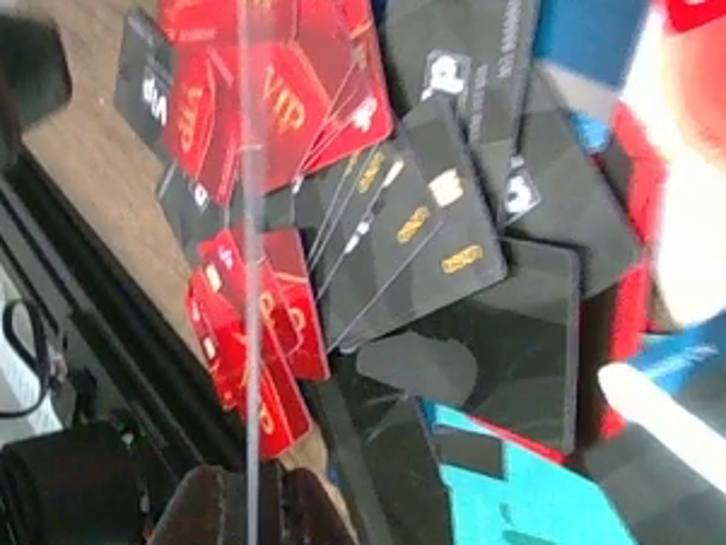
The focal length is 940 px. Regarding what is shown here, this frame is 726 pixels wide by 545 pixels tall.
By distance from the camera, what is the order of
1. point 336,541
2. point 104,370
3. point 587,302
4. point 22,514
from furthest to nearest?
point 104,370 > point 22,514 > point 587,302 > point 336,541

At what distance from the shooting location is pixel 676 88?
0.226 metres

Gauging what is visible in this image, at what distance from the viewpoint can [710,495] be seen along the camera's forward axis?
23.6cm

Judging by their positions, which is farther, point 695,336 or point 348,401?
point 348,401

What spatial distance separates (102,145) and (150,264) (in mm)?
72

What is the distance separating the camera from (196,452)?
0.419m

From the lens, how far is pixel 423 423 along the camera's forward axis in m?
0.307

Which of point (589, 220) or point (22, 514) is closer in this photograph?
point (589, 220)

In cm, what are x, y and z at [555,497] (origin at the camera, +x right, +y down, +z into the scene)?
(5.1, 6.1, 27.1)

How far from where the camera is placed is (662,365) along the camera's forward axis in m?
0.240

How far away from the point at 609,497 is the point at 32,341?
40.9 cm

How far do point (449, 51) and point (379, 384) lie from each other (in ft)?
0.372

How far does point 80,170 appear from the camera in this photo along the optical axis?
1.608 ft

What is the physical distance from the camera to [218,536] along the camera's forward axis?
0.079 m

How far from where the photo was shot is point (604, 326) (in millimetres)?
251

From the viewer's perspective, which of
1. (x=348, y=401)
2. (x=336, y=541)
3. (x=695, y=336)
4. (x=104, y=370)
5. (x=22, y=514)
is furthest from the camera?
(x=104, y=370)

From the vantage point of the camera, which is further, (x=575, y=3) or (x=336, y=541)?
(x=575, y=3)

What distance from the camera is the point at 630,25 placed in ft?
0.757

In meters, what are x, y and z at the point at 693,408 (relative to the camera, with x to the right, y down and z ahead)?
(0.076, 0.031, 0.235)

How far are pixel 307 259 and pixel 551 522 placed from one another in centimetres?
11.6

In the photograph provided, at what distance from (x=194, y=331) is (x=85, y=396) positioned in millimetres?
111

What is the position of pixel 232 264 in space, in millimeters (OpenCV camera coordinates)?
(-52, -4, 371)

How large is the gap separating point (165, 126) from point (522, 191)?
203 millimetres
